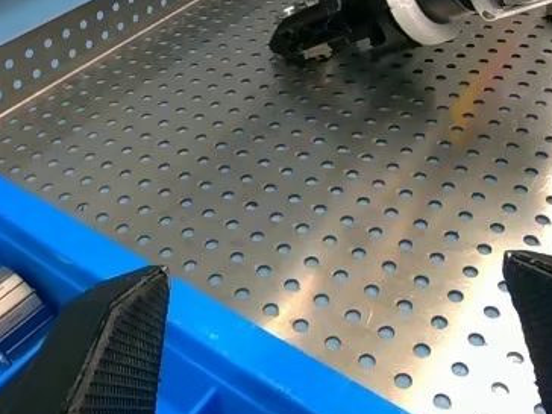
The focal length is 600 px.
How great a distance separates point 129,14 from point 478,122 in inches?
10.95

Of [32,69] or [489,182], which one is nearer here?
[489,182]

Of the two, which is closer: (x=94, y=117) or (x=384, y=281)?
(x=384, y=281)

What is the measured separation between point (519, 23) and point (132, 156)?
29.7cm

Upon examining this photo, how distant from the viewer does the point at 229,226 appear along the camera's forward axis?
30.1 cm

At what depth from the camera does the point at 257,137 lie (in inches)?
14.00

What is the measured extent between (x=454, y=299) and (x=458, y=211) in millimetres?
54

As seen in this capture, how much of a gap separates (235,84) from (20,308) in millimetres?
220

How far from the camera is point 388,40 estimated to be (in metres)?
0.36

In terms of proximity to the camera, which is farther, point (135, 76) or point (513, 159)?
point (135, 76)

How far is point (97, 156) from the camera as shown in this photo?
352mm

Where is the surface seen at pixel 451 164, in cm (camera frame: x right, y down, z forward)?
(9.5, -2.3, 32.2)

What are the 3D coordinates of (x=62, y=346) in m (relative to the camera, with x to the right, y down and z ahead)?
(-0.027, 0.018, 0.075)

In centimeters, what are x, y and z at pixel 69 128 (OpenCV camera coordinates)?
(-13.2, -5.0, 37.7)

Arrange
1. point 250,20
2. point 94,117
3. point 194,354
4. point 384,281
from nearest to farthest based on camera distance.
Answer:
point 194,354, point 384,281, point 94,117, point 250,20

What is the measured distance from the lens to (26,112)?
395 mm

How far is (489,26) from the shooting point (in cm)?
43.2

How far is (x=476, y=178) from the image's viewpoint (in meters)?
0.31

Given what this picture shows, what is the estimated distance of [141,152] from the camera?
1.152 feet

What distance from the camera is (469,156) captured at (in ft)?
1.07

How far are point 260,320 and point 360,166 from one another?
114mm

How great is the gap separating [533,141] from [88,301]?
0.995 ft

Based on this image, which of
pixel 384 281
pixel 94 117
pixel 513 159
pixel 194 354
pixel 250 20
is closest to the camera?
pixel 194 354
